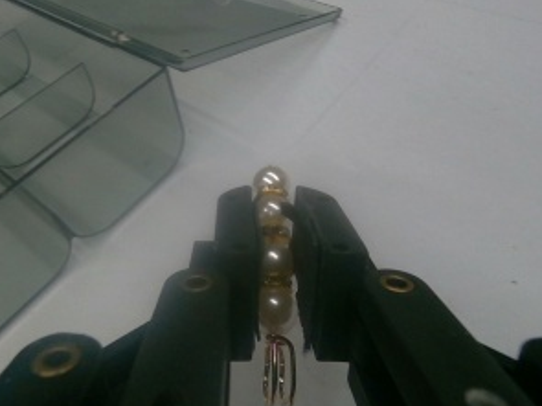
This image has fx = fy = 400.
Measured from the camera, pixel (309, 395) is 10.5 centimetres away.
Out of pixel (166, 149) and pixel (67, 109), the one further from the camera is pixel (67, 109).
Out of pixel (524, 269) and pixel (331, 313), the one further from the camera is pixel (524, 269).
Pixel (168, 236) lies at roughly 14.7 centimetres from the camera.
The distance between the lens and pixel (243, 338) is 7.6 centimetres.
